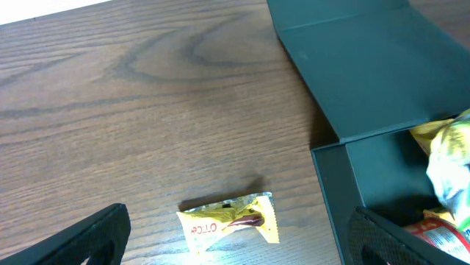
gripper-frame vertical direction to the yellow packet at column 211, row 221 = down
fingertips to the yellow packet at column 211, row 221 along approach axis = 11.4 centimetres
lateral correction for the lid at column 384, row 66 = right
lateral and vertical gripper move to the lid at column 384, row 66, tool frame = 17.0 centimetres right / 2.1 centimetres up
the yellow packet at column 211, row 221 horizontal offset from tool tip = 2.6 centimetres left
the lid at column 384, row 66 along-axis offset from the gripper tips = 20.6 centimetres
